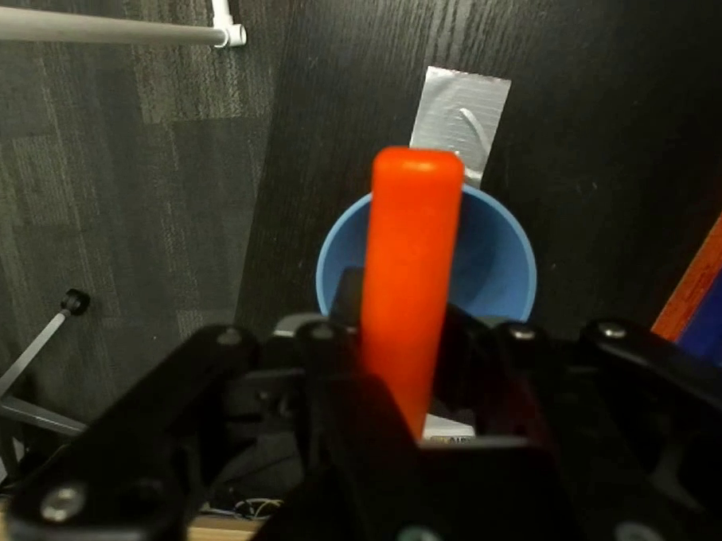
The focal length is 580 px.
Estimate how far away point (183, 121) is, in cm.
112.1
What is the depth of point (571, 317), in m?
0.334
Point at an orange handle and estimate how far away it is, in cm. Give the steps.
Location: (416, 174)
Opposite edges: (363, 287), (447, 296)
Apparent span = √((447 - 363)² + (296 - 287)²) = 84 px
Physical span ≈ 1.9 cm
Depth = focal length × physical span / apparent span = 580 × 1.9 / 84 = 13.1 cm
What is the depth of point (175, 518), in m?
0.077
